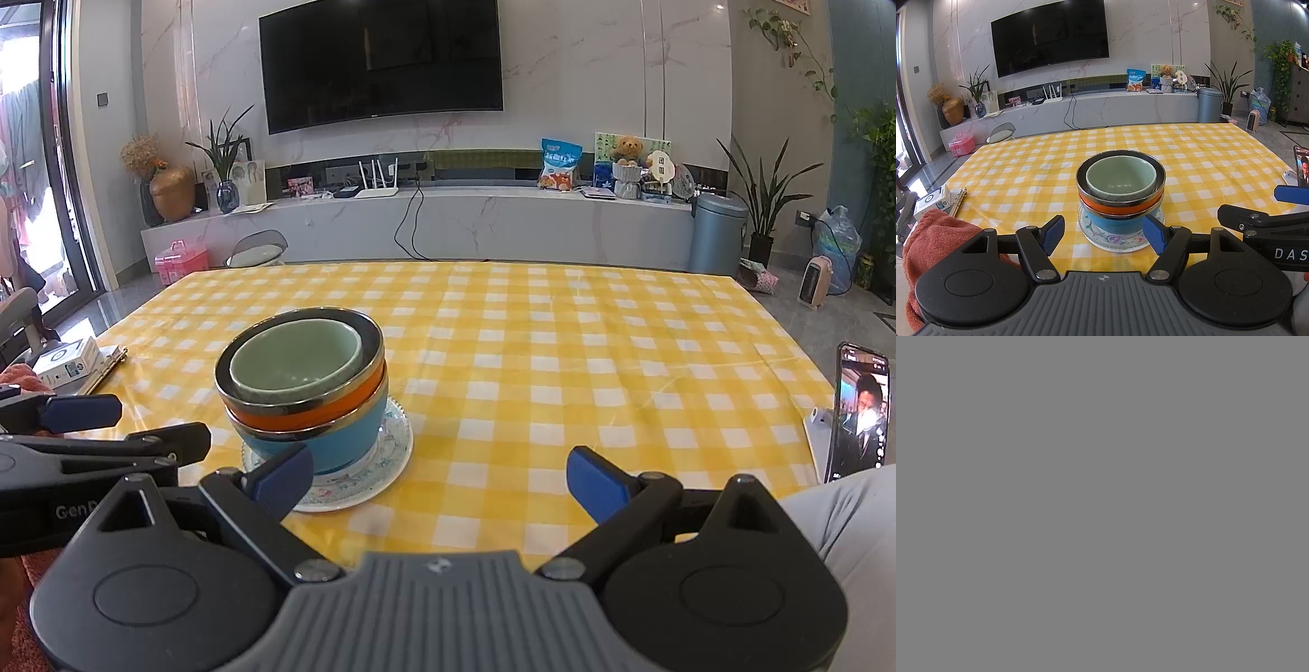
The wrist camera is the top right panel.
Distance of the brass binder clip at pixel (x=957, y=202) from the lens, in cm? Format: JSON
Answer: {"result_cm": 39.4}
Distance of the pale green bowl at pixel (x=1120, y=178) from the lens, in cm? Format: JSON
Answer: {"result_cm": 27.7}
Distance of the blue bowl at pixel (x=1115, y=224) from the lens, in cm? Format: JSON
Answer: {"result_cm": 25.6}
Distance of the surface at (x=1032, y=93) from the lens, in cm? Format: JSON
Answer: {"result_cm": 190.5}
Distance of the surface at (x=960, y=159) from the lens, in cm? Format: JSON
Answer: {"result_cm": 170.0}
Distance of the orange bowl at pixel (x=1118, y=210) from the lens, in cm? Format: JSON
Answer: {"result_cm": 24.1}
